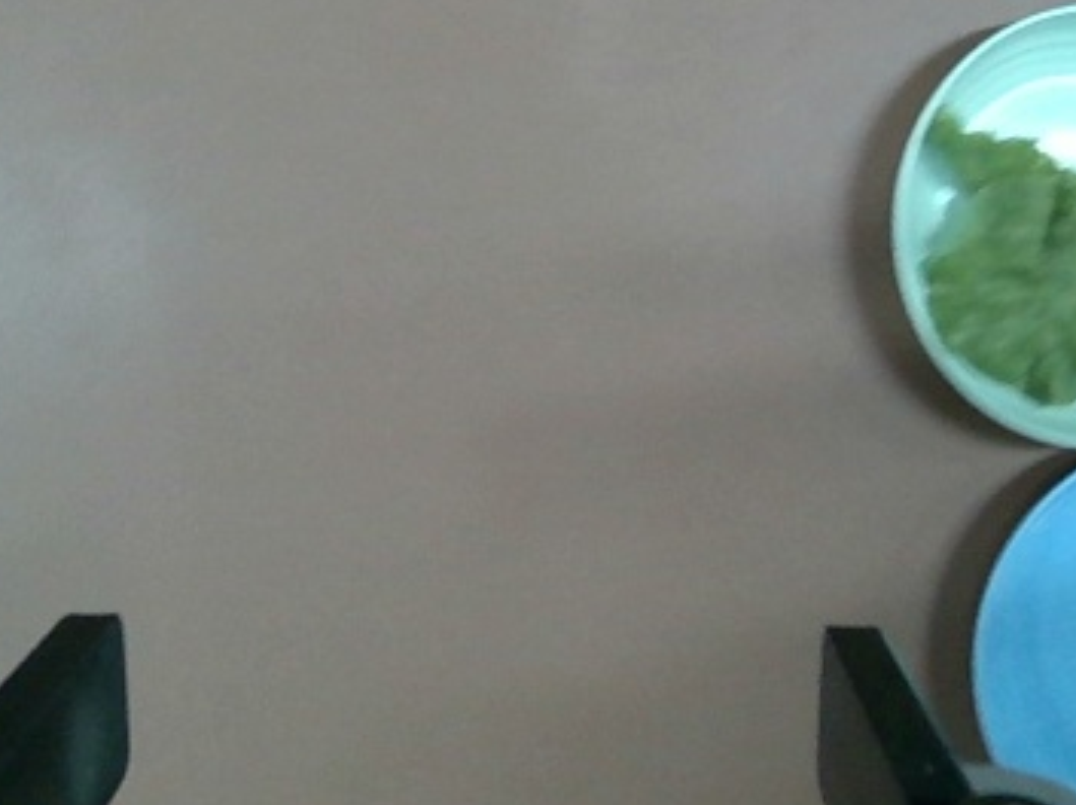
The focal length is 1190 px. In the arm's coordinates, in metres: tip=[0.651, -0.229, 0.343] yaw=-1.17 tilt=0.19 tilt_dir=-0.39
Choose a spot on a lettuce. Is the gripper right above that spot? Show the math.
Lettuce: at (1043, 275)
Going straight down, the gripper lands at: (417, 421)
Gap right in the picture ≈ 0.282 m
Gap up in the picture ≈ 0.056 m
Picture right, in the arm's axes = (cos(yaw), sin(yaw)) = (cos(-1.17), sin(-1.17)) = (0.390, -0.921)
Picture up, in the arm's axes = (-sin(yaw), cos(yaw)) = (0.921, 0.390)
Move = gap right × picture right + gap up × picture up = 0.282 × (0.390, -0.921) + 0.056 × (0.921, 0.390) = (0.162, -0.238) m
Target = tip + move = (0.651, -0.229) + (0.162, -0.238) = (0.813, -0.467) m
Distance to move = √(0.162² + (-0.238)²) = 0.288 m
Lined up (within 0.02 m)? 0.288 ≥ 0.02, so no
